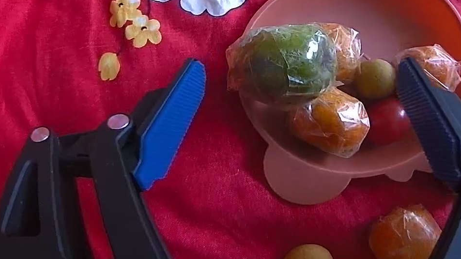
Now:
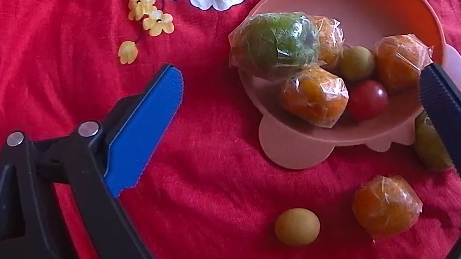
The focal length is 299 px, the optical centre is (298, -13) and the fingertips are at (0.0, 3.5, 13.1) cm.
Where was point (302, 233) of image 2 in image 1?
out of view
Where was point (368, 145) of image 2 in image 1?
[389, 175]
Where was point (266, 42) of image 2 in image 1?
[274, 66]
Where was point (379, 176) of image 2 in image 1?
[399, 208]
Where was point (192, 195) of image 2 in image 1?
[188, 234]
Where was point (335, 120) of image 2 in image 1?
[354, 151]
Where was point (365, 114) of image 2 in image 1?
[385, 139]
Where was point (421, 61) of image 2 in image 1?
[449, 78]
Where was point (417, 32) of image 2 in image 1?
[443, 41]
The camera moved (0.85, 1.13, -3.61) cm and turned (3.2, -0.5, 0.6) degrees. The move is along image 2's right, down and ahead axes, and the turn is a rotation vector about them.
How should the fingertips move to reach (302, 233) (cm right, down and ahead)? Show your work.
Match in image 1: out of view, so can't triangulate
Depth by eye ≈ 12.5 cm
Right of the camera ≈ 0.2 cm
Down from the camera ≈ 13.8 cm
Offset = (right, down, depth) − fingertips = (0.2, 13.8, 12.5) − (0.0, 3.5, 13.1) = (0.2, 10.3, -0.6) cm
Between the fingers? no
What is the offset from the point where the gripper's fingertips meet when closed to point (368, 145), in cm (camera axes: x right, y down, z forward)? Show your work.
Match in image 1: (389, 175)
Lens distortion: too large to triangulate
Depth by eye ≈ 16.5 cm
Right of the camera ≈ 4.4 cm
Down from the camera ≈ 10.0 cm
Offset = (right, down, depth) − fingertips = (4.4, 10.0, 16.5) − (0.0, 3.5, 13.1) = (4.4, 6.5, 3.4) cm
Between the fingers? no
